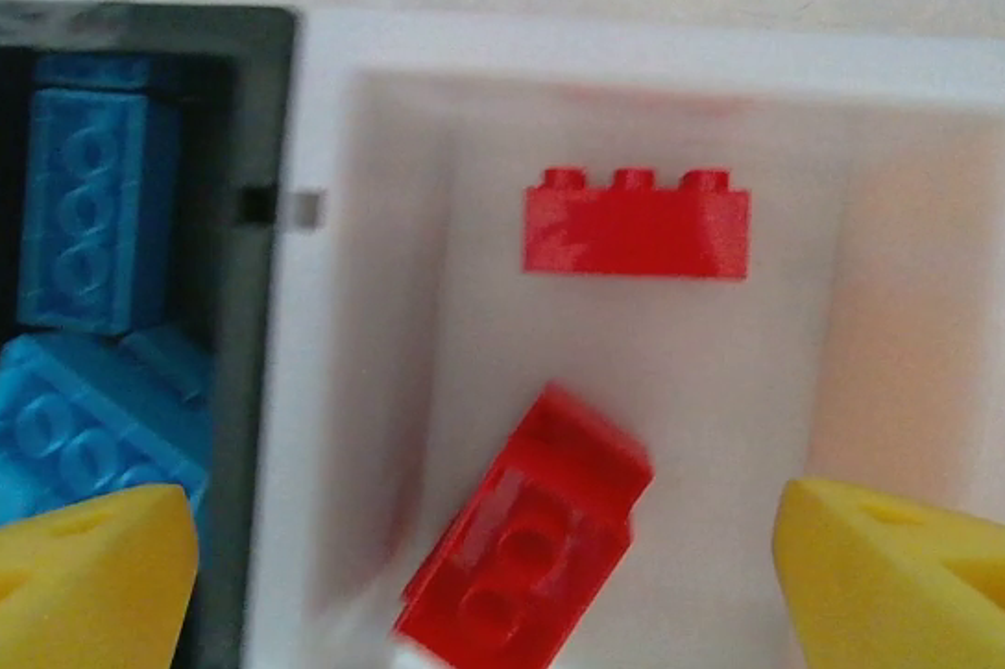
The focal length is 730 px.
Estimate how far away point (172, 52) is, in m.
0.132
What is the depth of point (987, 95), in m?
0.104
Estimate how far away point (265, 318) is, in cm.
13.0
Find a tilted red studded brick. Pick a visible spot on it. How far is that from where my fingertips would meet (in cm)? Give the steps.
Where the fingertips would meet: at (481, 520), depth: about 9.3 cm
Tilted red studded brick: at (525, 540), depth: about 15.2 cm
Forward = object depth - fingertip depth = 15.2 - 9.3 = 5.9 cm
Right of the fingertips: about 1.0 cm
Down from the fingertips: about 2.7 cm
Total distance = sqrt(forward^2 + right^2 + down^2) = sqrt(5.9^2 + 1.0^2 + 2.7^2) = 6.6 cm
